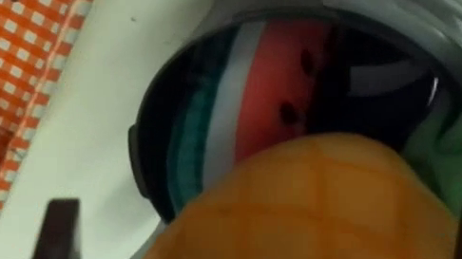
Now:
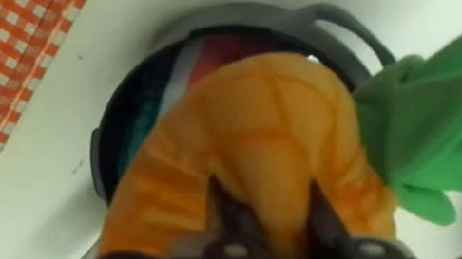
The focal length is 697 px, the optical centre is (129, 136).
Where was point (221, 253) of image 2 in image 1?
on the gripper
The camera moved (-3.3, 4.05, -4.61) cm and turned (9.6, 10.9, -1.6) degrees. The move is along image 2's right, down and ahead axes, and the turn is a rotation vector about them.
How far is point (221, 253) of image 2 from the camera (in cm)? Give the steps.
Same point in image 1: it moves with the camera, so can't triangulate
Estimated depth ≈ 12.7 cm
